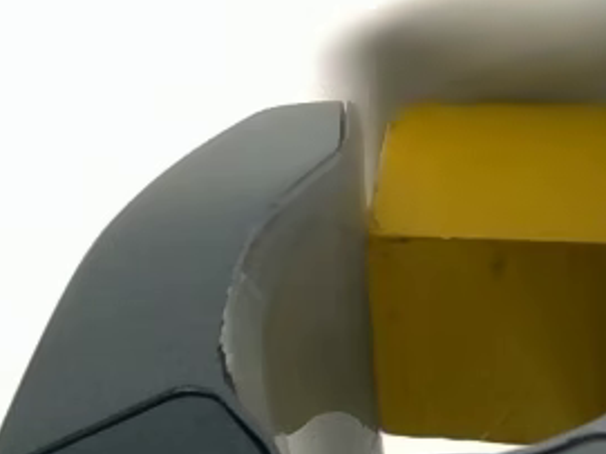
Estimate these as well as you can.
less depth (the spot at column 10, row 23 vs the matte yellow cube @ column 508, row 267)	matte yellow cube @ column 508, row 267
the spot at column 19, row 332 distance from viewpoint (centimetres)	22
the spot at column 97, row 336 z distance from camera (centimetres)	8
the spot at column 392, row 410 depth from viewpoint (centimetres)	13
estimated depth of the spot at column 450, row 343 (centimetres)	12
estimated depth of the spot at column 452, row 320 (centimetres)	12
